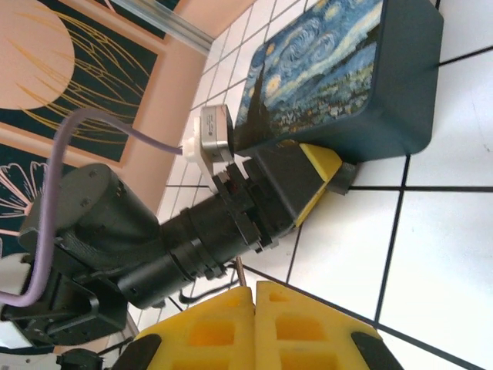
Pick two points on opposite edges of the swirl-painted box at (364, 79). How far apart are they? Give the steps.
True size ≈ 17.9 cm
Endpoints: (249, 71), (436, 84)
Size in the image = √((436 − 249)² + (84 − 71)²) = 187 px
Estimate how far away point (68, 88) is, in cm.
70.2
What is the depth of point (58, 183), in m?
0.18
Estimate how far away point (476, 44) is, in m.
0.21
